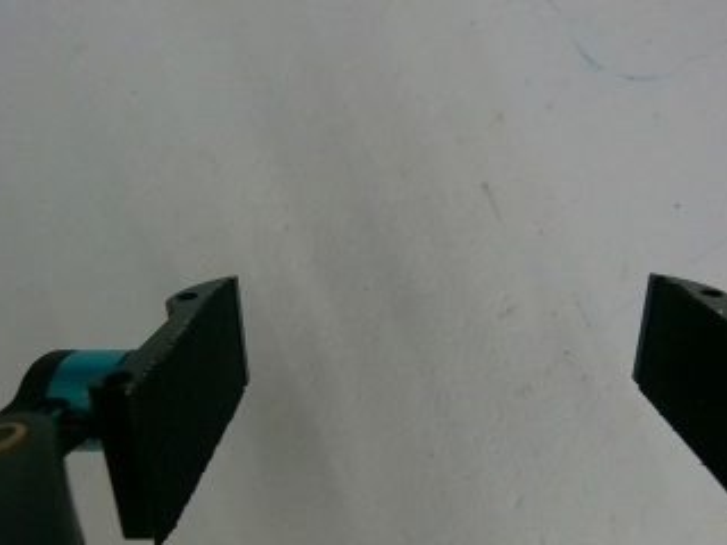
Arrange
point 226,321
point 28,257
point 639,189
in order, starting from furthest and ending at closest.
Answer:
point 639,189
point 28,257
point 226,321

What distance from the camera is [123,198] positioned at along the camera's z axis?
149 mm

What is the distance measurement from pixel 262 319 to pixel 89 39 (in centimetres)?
9.9

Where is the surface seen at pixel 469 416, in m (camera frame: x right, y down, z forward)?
(0.036, 0.049, 0.165)

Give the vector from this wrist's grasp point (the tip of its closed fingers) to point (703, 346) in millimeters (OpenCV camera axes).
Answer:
(44, 4, -30)

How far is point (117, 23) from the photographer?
0.15 m

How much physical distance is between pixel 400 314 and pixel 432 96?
7.8 cm

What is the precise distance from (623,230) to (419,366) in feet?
0.32

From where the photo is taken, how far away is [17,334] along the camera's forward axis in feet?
0.46

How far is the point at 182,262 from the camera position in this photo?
5.93 inches

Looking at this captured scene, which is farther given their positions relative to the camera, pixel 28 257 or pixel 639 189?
pixel 639 189

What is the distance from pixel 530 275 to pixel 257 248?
95 millimetres

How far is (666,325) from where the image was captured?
92mm

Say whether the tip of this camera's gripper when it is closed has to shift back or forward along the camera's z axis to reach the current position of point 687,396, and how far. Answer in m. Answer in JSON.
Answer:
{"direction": "back", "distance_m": 0.025}

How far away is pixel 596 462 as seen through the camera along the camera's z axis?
173 mm

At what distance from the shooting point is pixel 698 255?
0.627 ft

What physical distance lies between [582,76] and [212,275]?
6.15 inches

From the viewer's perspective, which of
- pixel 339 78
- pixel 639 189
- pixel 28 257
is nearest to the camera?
pixel 28 257

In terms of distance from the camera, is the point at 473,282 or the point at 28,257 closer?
the point at 28,257

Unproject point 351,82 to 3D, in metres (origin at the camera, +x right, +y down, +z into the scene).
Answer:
(-0.004, -0.064, 0.167)

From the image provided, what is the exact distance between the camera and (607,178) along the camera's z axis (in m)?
0.18

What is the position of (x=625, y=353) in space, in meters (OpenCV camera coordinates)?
(0.099, 0.030, 0.180)

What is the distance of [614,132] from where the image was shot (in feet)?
0.62

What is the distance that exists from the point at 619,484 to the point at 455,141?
5.42 inches

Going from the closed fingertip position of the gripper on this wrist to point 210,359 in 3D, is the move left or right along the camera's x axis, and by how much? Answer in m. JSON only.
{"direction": "left", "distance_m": 0.041}

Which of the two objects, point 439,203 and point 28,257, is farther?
point 439,203

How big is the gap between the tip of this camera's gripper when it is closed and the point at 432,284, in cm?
5.6
